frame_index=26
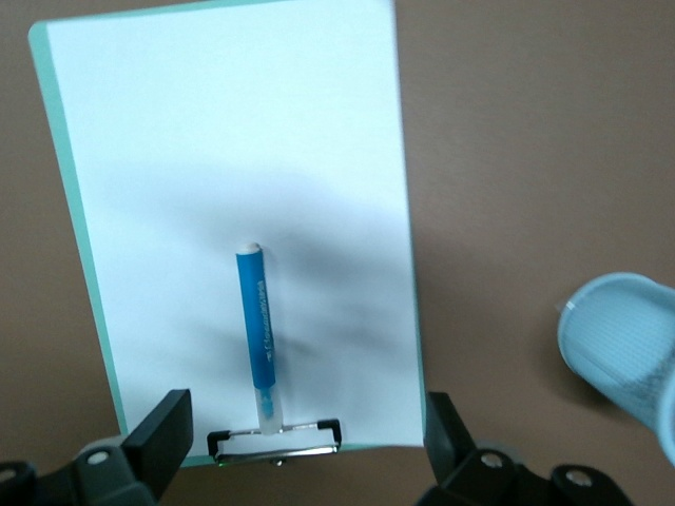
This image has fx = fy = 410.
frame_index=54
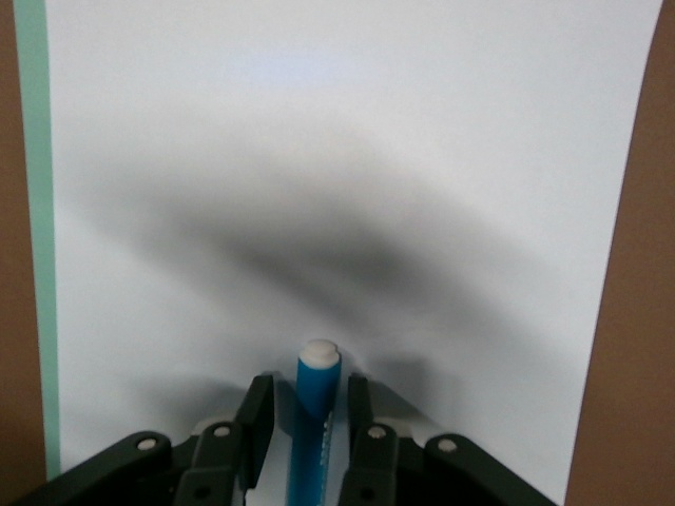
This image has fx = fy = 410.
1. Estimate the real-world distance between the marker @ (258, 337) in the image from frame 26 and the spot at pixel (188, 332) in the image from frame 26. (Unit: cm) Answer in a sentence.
From the marker @ (258, 337) in the image from frame 26 to the spot at pixel (188, 332) in the image from frame 26 it is 5.3 centimetres.
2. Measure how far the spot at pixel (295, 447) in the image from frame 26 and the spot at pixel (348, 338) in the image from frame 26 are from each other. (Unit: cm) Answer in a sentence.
Measured in 3D, the distance from the spot at pixel (295, 447) in the image from frame 26 to the spot at pixel (348, 338) in the image from frame 26 is 8.9 centimetres.
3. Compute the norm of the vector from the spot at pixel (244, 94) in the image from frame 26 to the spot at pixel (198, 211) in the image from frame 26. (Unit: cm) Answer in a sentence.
The distance of the spot at pixel (244, 94) in the image from frame 26 from the spot at pixel (198, 211) in the image from frame 26 is about 8.0 centimetres.
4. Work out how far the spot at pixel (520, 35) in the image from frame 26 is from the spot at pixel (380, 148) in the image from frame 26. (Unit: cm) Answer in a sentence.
The Euclidean distance from the spot at pixel (520, 35) in the image from frame 26 to the spot at pixel (380, 148) in the image from frame 26 measures 11.1 centimetres.
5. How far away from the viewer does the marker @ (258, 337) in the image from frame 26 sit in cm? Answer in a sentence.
Measured from the camera, the marker @ (258, 337) in the image from frame 26 is 26.8 centimetres away.
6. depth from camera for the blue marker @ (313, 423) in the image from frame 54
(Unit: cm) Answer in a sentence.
The distance between the camera and the blue marker @ (313, 423) in the image from frame 54 comes out to 15.2 centimetres.
